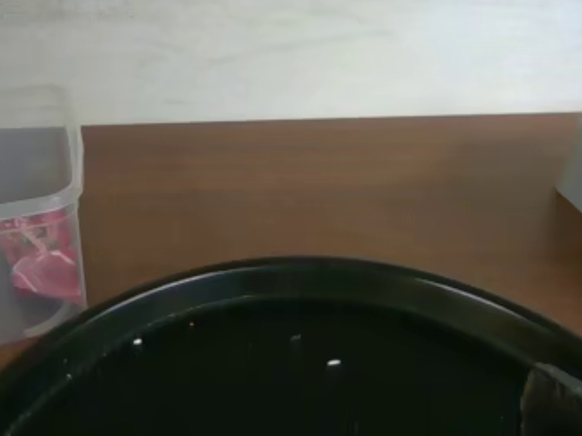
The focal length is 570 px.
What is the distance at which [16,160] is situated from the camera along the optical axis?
0.44m

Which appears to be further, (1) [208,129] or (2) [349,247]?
(1) [208,129]

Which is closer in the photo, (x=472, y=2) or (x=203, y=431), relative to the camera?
(x=203, y=431)

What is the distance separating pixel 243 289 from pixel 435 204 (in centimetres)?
19.9

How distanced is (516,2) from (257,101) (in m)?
0.28

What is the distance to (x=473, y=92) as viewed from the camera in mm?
629

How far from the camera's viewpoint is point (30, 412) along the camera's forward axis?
284mm

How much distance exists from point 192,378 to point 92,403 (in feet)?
0.17

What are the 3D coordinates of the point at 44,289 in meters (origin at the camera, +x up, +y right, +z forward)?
(-0.040, -0.138, 0.312)

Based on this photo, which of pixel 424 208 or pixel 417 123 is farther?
pixel 417 123

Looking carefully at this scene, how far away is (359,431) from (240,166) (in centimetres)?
29.5

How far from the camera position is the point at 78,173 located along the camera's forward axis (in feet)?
0.98

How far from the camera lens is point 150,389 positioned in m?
0.30

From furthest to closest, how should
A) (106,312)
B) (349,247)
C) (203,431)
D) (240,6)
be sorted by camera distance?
(240,6)
(349,247)
(106,312)
(203,431)

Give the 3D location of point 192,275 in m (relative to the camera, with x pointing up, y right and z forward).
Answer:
(-0.035, -0.061, 0.352)

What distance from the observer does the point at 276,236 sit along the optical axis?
1.430 ft

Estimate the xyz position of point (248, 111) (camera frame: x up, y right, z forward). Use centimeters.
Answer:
(11.5, -4.6, 61.0)

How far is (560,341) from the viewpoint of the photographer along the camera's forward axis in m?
0.33

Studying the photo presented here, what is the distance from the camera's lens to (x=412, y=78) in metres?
0.61

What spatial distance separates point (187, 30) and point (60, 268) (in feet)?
1.07

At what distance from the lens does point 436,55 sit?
60.2 centimetres

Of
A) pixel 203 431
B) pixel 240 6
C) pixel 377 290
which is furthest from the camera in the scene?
pixel 240 6

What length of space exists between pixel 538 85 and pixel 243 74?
1.054 ft
